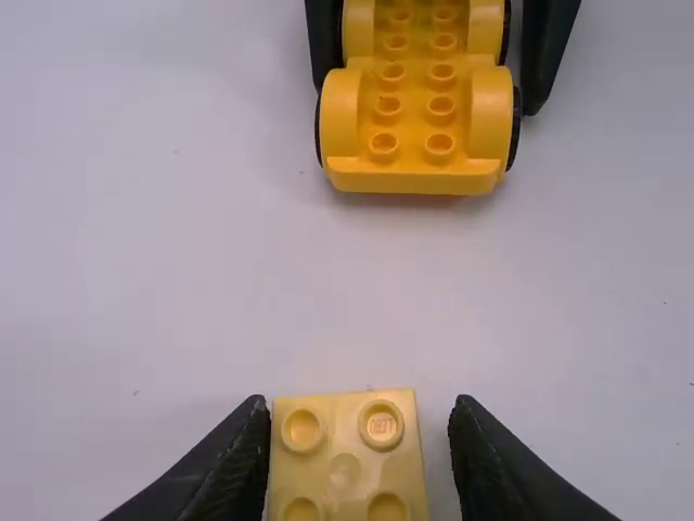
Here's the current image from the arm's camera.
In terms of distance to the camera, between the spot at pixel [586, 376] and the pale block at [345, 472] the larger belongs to the spot at pixel [586, 376].
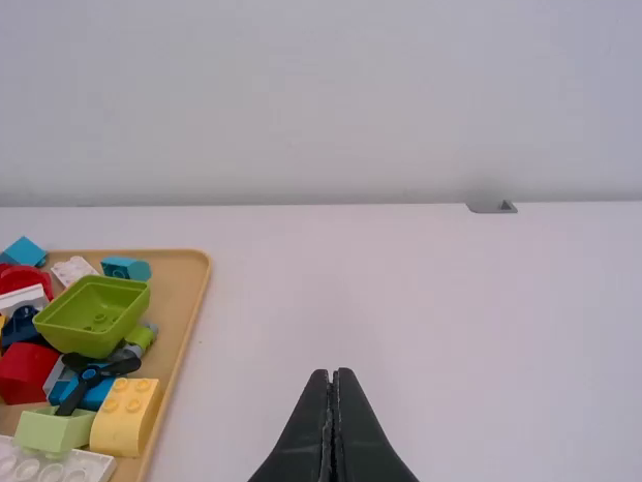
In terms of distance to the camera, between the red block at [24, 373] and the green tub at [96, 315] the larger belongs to the green tub.
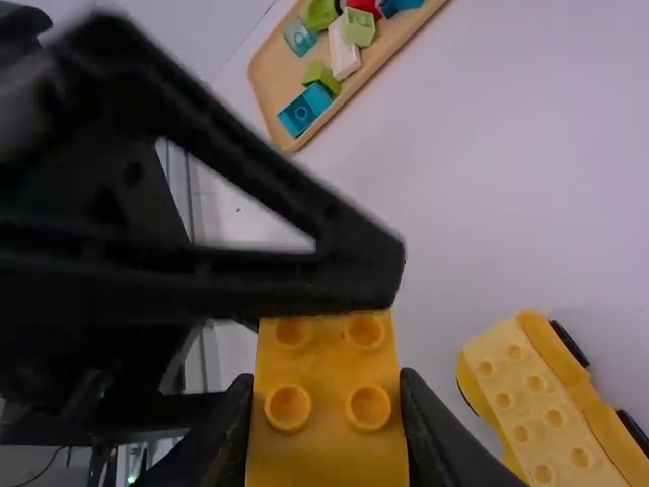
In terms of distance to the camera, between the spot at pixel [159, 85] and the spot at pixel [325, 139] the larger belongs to the spot at pixel [325, 139].
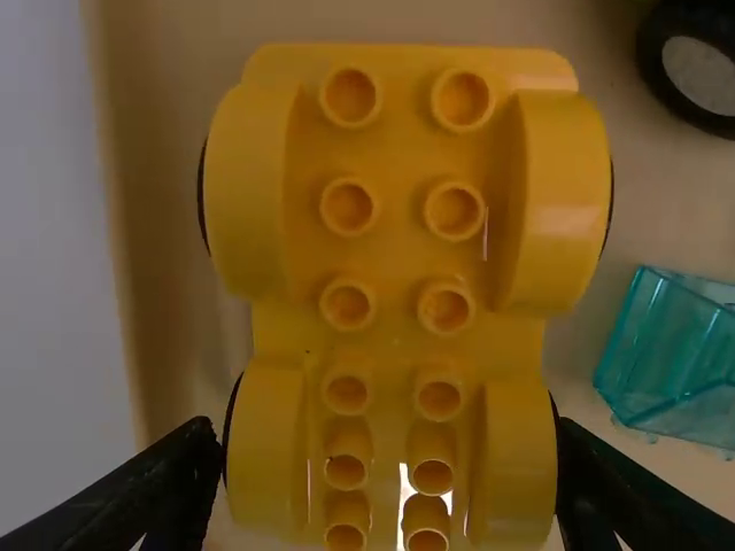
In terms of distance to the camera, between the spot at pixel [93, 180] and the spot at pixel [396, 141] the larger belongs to the spot at pixel [93, 180].
